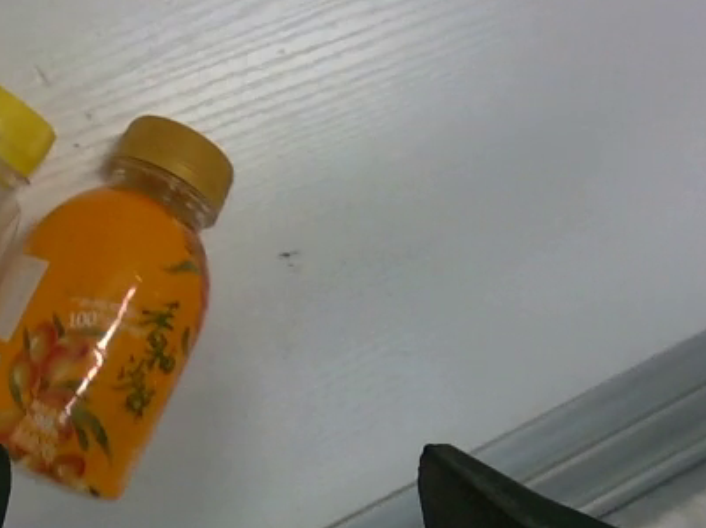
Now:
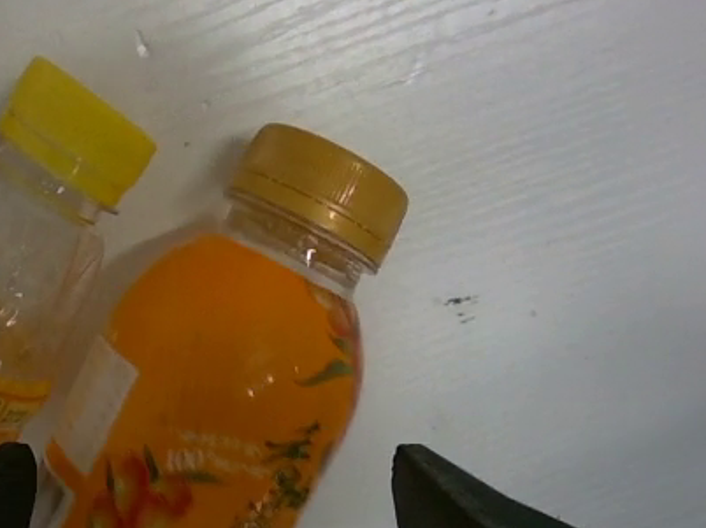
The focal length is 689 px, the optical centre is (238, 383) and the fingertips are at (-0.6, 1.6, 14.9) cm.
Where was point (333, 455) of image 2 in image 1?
[193, 342]
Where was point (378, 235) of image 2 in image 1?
[215, 185]
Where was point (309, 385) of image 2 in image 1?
[171, 272]
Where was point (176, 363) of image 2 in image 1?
[76, 257]
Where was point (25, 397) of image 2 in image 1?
out of view
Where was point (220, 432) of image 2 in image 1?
[108, 299]
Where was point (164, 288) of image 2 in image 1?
[67, 218]
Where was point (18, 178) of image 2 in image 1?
out of view
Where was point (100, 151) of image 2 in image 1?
[18, 132]
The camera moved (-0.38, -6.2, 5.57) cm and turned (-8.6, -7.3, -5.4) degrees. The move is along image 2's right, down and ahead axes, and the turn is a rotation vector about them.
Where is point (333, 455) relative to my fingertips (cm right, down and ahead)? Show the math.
Same point in image 1: (193, 342)
Lens distortion: small
Corrected for the turn = (193, 342) rotated by (8.6, 7.3, 5.4) degrees = (290, 236)
Disparity in y = 236 - 455 = -219 px
Pixels from centre = 236 - 383 = -147 px
Depth = (focal length · move down - pixels from centre · move ahead) / disparity = (689 · (-6.2) - (-147) · 5.57) / (-219) = (-4271.8 - (-818.79)) / (-219) = -3453.01 / (-219) = 15.8 cm
Right of the camera = (x - centre x) · depth / focal length = (333 - 238) · 15.8 / 689 = 2.2 cm
Down from the camera = (y - centre y) · depth / focal length = (455 - 383) · 15.8 / 689 = 1.7 cm
Offset = (right, down, depth) - fingertips = (2.2, 1.7, 15.8) - (-0.6, 1.6, 14.9) = (2.8, 0.1, 0.9) cm
Between the fingers? maybe
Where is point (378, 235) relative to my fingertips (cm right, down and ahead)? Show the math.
Same point in image 1: (215, 185)
Lens distortion: small
Corrected for the turn = (215, 185) rotated by (8.6, 7.3, 5.4) degrees = (329, 68)
Disparity in y = 68 - 235 = -167 px
Pixels from centre = 68 - 383 = -315 px
Depth = (focal length · move down - pixels from centre · move ahead) / disparity = (689 · (-6.2) - (-315) · 5.57) / (-167) = (-4271.8 - (-1754.55)) / (-167) = -2517.25 / (-167) = 15.1 cm
Right of the camera = (x - centre x) · depth / focal length = (378 - 238) · 15.1 / 689 = 3.1 cm
Down from the camera = (y - centre y) · depth / focal length = (235 - 383) · 15.1 / 689 = -3.2 cm
Offset = (right, down, depth) - fingertips = (3.1, -3.2, 15.1) - (-0.6, 1.6, 14.9) = (3.7, -4.8, 0.2) cm
Between the fingers? no
